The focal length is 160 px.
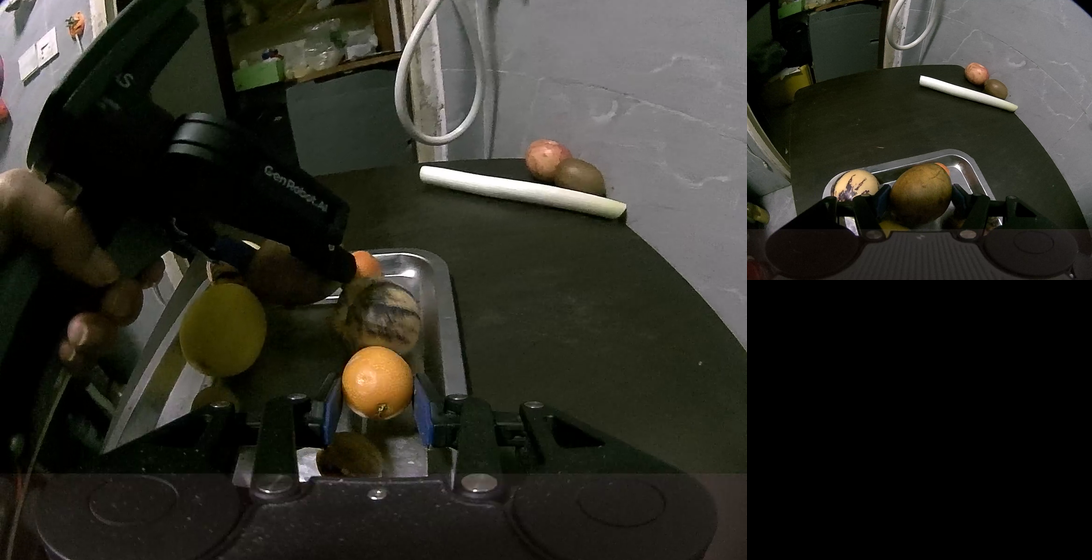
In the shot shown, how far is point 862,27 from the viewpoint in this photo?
2.217ft

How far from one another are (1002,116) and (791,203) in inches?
45.98

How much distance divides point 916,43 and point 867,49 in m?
0.507

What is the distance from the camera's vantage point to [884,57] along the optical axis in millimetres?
612

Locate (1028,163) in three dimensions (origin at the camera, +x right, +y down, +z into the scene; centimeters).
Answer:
(20.8, 2.7, 25.8)

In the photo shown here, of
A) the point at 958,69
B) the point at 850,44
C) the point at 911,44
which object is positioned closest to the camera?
the point at 958,69

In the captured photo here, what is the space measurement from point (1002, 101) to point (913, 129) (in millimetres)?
234

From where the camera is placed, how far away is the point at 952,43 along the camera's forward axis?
451 mm

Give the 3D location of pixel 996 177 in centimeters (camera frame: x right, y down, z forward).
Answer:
(11.5, 4.4, 22.3)

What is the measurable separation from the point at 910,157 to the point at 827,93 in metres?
0.217

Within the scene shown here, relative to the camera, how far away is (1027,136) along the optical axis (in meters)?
0.307

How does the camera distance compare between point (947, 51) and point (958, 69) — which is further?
point (947, 51)

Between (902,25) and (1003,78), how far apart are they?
435 mm

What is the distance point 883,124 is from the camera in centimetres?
24.1

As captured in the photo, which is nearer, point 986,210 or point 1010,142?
point 986,210

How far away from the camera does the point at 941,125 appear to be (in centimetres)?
26.5

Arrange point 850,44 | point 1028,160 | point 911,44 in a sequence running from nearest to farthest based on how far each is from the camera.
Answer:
1. point 1028,160
2. point 911,44
3. point 850,44

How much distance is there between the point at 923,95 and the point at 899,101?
0.182 ft

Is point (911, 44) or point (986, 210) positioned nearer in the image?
point (986, 210)

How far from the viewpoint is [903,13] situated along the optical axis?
44.2cm

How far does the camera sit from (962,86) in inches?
14.39

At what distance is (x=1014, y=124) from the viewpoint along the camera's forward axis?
1.060 feet

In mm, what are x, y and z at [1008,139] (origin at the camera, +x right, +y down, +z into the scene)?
(173, -20, 284)
